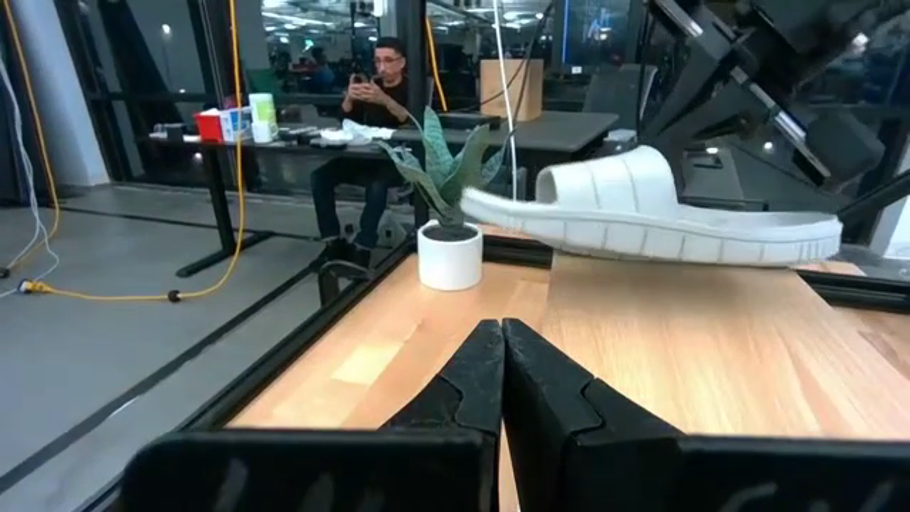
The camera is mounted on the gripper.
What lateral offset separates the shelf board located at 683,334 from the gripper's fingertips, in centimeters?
Maybe 13.1 centimeters to the right.
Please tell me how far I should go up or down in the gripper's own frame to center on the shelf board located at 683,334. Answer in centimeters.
Shift 8.8 centimeters down.
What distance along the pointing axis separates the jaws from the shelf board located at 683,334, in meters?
0.161 meters forward.
